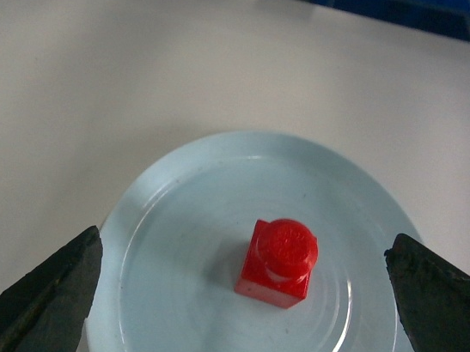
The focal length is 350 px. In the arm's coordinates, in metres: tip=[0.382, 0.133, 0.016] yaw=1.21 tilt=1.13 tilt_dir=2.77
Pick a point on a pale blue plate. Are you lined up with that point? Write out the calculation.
Pale blue plate: at (183, 233)
Going straight down, the gripper lands at: (227, 312)
Error right in the image ≈ -0.026 m
Error up in the image ≈ 0.045 m
Image right, in the arm's axes = (cos(yaw), sin(yaw)) = (cos(1.21), sin(1.21)) = (0.353, 0.936)
Image up, in the arm's axes = (-sin(yaw), cos(yaw)) = (-0.936, 0.353)
Move = error right × image right + error up × image up = -0.026 × (0.353, 0.936) + 0.045 × (-0.936, 0.353) = (-0.051, -0.008) m
Target = tip + move = (0.382, 0.133) + (-0.051, -0.008) = (0.331, 0.125) m
Length of the move = √((-0.051)² + (-0.008)²) = 0.052 m
Lined up (within 0.02 m)? 0.052 ≥ 0.02, so no
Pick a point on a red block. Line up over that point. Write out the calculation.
Red block: at (279, 260)
Going straight down, the gripper lands at: (227, 312)
Error right in the image ≈ 0.020 m
Error up in the image ≈ 0.011 m
Image right, in the arm's axes = (cos(yaw), sin(yaw)) = (cos(1.21), sin(1.21)) = (0.353, 0.936)
Image up, in the arm's axes = (-sin(yaw), cos(yaw)) = (-0.936, 0.353)
Move = error right × image right + error up × image up = 0.020 × (0.353, 0.936) + 0.011 × (-0.936, 0.353) = (-0.003, 0.023) m
Target = tip + move = (0.382, 0.133) + (-0.003, 0.023) = (0.379, 0.156) m
Length of the move = √((-0.003)² + 0.023²) = 0.023 m
Lined up to begin with (within 0.02 m)? 0.023 ≥ 0.02, so no
